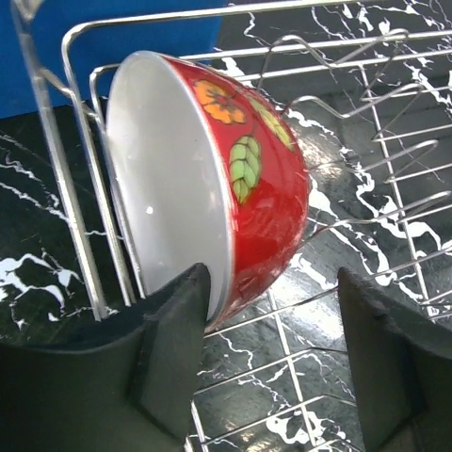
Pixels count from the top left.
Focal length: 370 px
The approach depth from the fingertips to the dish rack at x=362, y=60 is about 0.209 meters.
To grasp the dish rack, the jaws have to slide right.
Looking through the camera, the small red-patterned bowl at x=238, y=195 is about 0.113 meters away.
